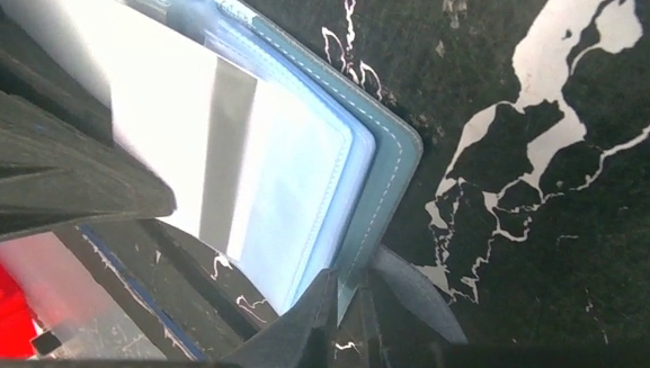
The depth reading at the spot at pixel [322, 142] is one hundred twenty-seven millimetres.
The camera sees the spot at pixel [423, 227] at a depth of one hundred twenty-eight millimetres.
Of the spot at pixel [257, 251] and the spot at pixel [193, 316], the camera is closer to the spot at pixel [257, 251].
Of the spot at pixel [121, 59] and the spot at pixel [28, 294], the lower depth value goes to the spot at pixel [121, 59].
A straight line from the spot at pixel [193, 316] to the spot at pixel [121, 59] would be one hundred seventy-eight millimetres long.
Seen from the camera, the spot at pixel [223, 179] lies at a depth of one hundred sixty-four millimetres.
